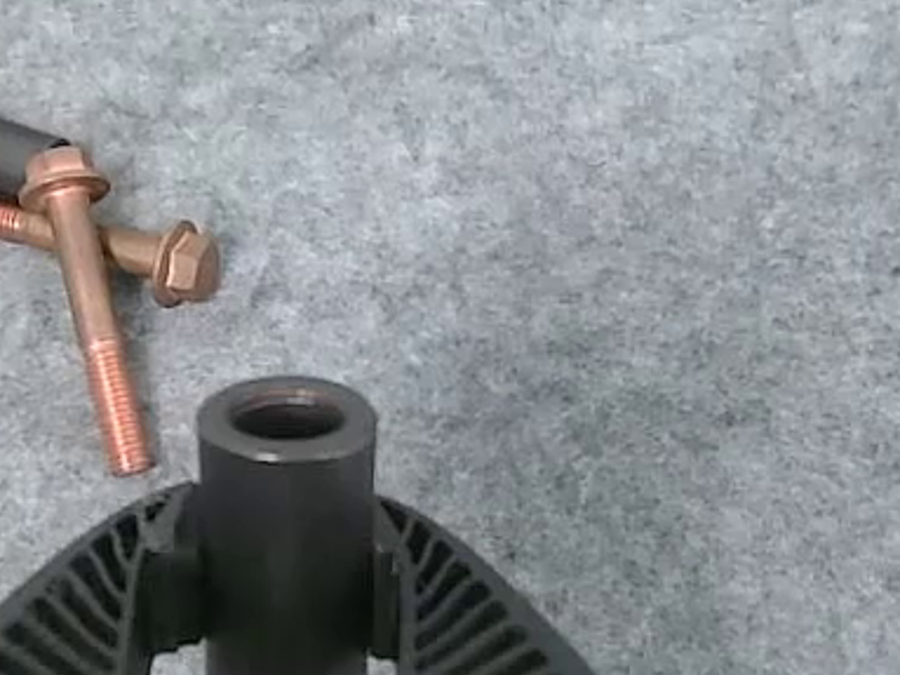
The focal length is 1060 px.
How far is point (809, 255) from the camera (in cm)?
25.0
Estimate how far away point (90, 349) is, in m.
0.23
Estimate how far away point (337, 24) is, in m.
0.28
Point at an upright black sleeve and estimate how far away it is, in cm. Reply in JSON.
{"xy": [285, 539], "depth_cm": 11.7}
